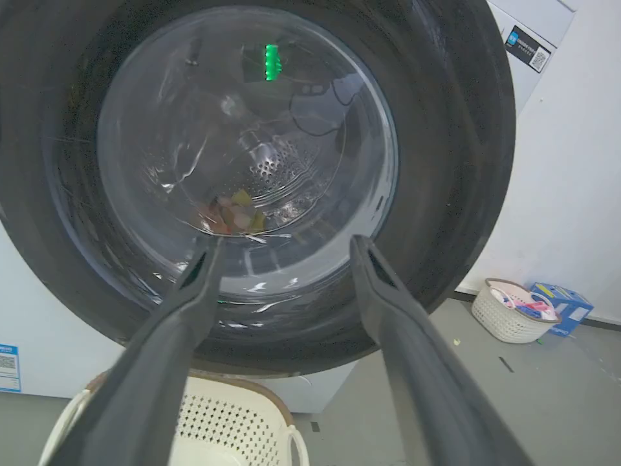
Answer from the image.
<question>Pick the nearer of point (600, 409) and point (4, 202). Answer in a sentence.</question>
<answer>The closer one is point (4, 202).</answer>
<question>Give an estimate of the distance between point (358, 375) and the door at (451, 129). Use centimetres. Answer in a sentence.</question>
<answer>It's about 68.1 cm.</answer>
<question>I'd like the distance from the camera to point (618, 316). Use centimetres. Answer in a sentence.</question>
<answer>I'd say 177.2 cm.</answer>
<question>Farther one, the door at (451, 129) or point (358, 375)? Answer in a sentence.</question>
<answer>My answer is point (358, 375).</answer>
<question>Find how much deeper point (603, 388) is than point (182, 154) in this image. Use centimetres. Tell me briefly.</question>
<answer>Close to 88.2 cm.</answer>
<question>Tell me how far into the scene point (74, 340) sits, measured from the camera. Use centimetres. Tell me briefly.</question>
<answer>41.5 cm.</answer>
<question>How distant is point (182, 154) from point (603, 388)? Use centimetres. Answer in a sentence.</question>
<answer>My estimate is 171.6 cm.</answer>
